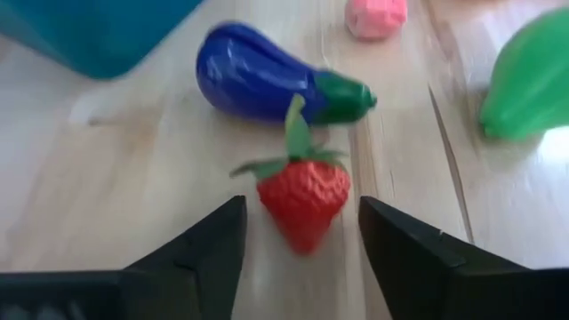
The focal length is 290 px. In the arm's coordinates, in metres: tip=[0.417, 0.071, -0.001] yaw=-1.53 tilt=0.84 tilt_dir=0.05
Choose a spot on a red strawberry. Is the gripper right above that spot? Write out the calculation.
Red strawberry: at (303, 197)
Where the gripper would land: (310, 208)
Gap right in the image ≈ -0.003 m
Gap up in the image ≈ -0.001 m
Image right, in the arm's axes = (cos(yaw), sin(yaw)) = (cos(-1.53), sin(-1.53)) = (0.041, -0.999)
Image up, in the arm's axes = (-sin(yaw), cos(yaw)) = (0.999, 0.041)
Move = gap right × image right + gap up × image up = -0.003 × (0.041, -0.999) + (-0.001) × (0.999, 0.041) = (-0.001, 0.003) m
Goal = tip + move = (0.417, 0.071) + (-0.001, 0.003) = (0.416, 0.074) m
Distance to move = √((-0.001)² + 0.003²) = 0.003 m
Lined up (within 0.02 m)? 0.003 < 0.02, so yes
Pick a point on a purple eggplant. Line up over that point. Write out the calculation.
Purple eggplant: at (258, 82)
Where the gripper would land: (310, 208)
Gap right in the image ≈ -0.020 m
Gap up in the image ≈ 0.044 m
Image right, in the arm's axes = (cos(yaw), sin(yaw)) = (cos(-1.53), sin(-1.53)) = (0.041, -0.999)
Image up, in the arm's axes = (-sin(yaw), cos(yaw)) = (0.999, 0.041)
Move = gap right × image right + gap up × image up = -0.020 × (0.041, -0.999) + 0.044 × (0.999, 0.041) = (0.043, 0.022) m
Goal = tip + move = (0.417, 0.071) + (0.043, 0.022) = (0.460, 0.093) m
Distance to move = √(0.043² + 0.022²) = 0.048 m
Already lined up (within 0.02 m)? 0.048 ≥ 0.02, so no
